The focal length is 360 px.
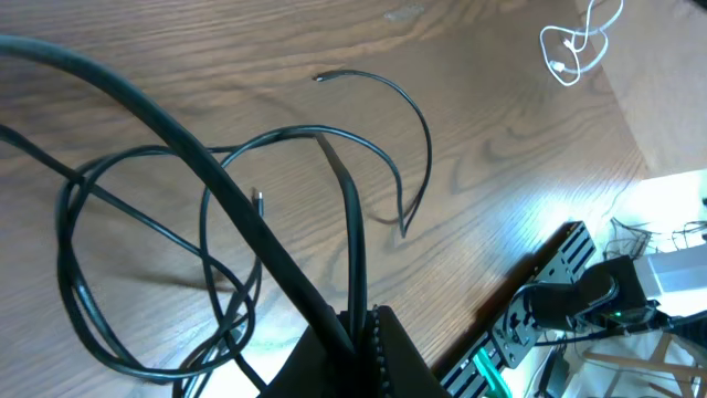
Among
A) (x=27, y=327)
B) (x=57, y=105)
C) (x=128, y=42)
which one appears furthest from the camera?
(x=128, y=42)

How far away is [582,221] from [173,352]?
64.3 centimetres

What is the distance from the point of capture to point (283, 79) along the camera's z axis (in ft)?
1.341

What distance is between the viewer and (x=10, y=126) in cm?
28.4

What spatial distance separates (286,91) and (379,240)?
0.205m

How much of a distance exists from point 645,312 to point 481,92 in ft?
1.204

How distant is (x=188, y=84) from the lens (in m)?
0.357

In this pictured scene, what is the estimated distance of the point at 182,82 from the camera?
1.162ft

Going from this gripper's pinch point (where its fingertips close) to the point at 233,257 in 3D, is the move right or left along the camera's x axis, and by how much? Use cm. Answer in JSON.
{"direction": "left", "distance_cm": 11.9}

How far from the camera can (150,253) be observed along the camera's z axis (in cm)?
31.6

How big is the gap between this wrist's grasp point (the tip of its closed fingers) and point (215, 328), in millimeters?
283

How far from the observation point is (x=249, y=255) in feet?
1.172

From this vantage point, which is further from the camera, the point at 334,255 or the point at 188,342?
the point at 334,255

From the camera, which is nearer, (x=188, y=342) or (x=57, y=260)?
(x=57, y=260)

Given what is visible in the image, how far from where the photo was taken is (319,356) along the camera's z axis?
0.221 ft

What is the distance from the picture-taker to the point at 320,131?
42.0 cm

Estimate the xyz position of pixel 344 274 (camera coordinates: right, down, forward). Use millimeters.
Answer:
(-13, 84, 403)

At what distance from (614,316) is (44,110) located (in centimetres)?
60.8

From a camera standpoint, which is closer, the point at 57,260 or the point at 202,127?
the point at 57,260

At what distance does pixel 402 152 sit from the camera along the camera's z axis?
475 mm

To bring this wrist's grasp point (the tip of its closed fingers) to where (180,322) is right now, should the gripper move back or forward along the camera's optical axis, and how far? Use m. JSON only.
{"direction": "forward", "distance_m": 0.224}

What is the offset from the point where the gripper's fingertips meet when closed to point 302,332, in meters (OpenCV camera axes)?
(-0.055, 0.103, 0.275)

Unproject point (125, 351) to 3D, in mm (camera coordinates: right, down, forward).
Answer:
(-190, 125, 293)

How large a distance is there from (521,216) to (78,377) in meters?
0.575

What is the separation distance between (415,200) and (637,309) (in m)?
0.270

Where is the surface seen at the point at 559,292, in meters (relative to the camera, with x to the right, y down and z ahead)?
(0.264, 0.121, 0.463)

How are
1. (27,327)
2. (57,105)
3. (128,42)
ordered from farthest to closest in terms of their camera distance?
1. (128,42)
2. (57,105)
3. (27,327)
